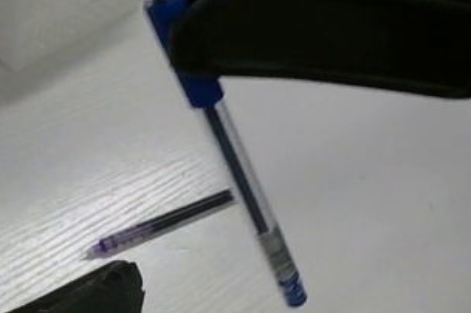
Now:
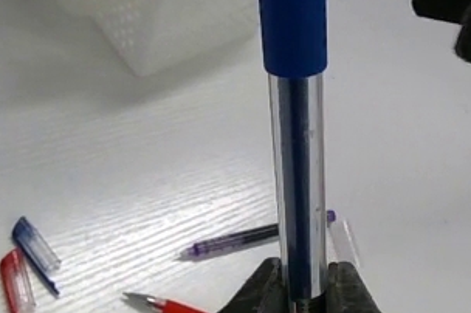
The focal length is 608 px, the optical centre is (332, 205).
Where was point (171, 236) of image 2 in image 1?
[74, 235]
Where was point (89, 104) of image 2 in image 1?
out of view
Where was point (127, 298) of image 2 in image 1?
hidden
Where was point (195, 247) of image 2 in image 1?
[102, 243]
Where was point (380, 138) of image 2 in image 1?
[285, 102]
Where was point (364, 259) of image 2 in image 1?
[284, 228]
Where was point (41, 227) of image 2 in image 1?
out of view
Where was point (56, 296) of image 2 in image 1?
out of view
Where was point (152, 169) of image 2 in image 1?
[43, 168]
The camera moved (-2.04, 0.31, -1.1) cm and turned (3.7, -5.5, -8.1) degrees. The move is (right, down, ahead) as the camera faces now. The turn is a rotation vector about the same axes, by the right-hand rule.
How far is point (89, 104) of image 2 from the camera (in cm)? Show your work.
Same point in image 1: out of view, so can't triangulate
Depth by eye ≈ 40.8 cm
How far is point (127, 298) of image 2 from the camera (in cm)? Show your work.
Same point in image 1: hidden, so can't triangulate
Depth by eye ≈ 36.3 cm
